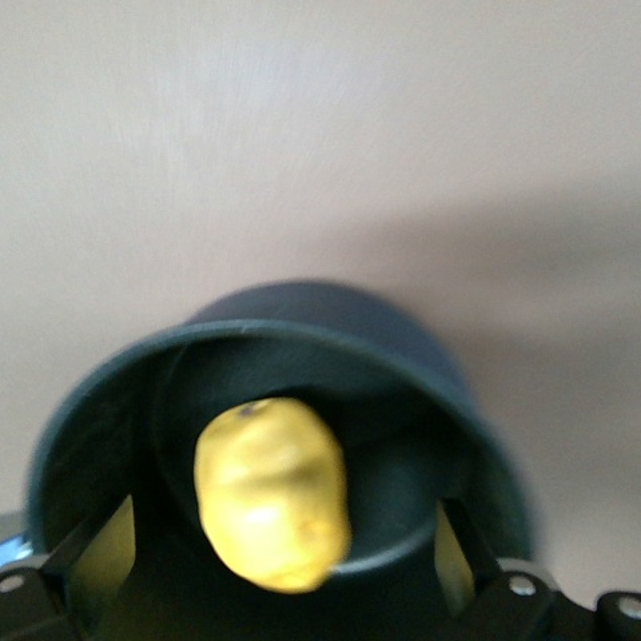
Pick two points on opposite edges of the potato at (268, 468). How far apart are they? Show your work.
Real size ~ 7.6 cm
Endpoints: (259, 401), (285, 593)
Size in pixels = sqrt((285 - 259)**2 + (593 - 401)**2) = 194 px
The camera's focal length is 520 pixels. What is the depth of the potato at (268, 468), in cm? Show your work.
Distance from the camera = focal length * real size / size in pixels = 520 * 7.6 / 194 = 20.4 cm
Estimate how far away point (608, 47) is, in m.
0.191
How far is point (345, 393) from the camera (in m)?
0.237
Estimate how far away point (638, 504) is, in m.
0.239
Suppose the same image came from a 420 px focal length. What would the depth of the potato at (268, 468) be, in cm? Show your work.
Distance from the camera = focal length * real size / size in pixels = 420 * 7.6 / 194 = 16.5 cm
